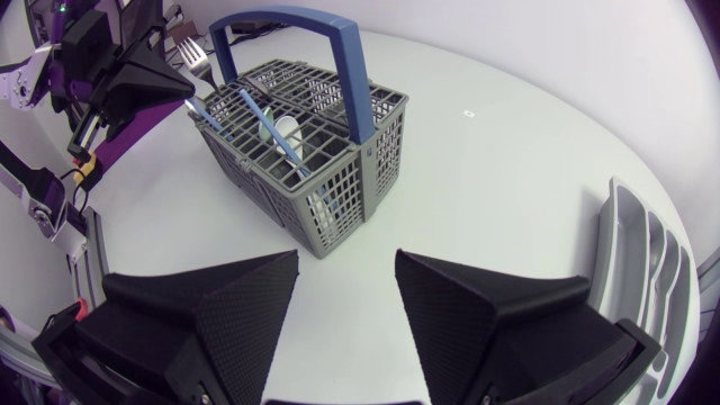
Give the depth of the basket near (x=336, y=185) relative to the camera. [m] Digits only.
0.197
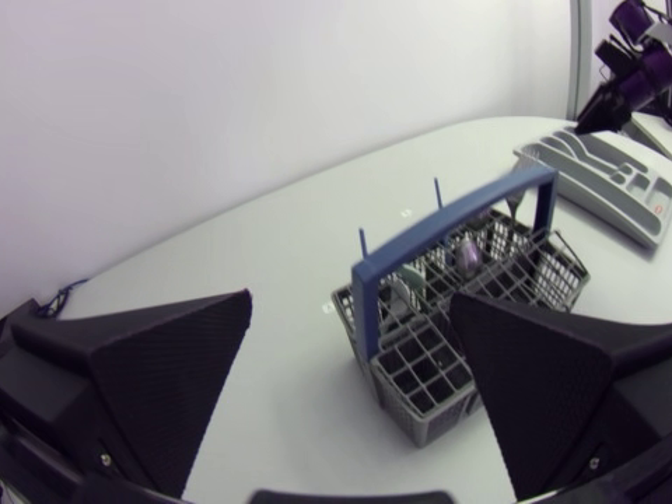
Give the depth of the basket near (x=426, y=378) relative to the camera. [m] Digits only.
0.230
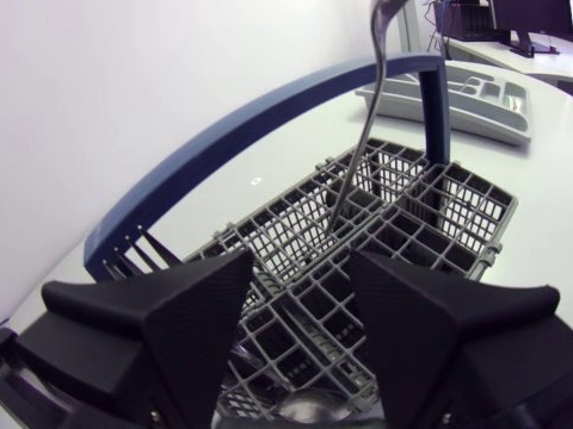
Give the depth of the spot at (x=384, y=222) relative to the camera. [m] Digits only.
0.159
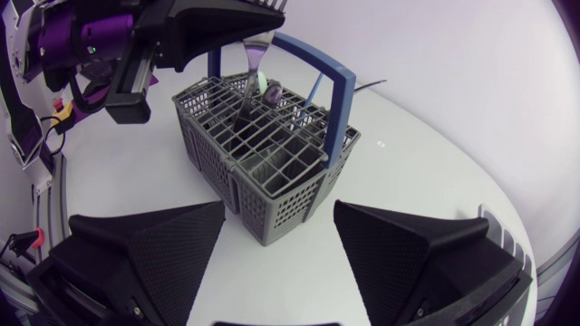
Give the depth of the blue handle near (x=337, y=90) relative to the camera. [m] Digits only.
0.147
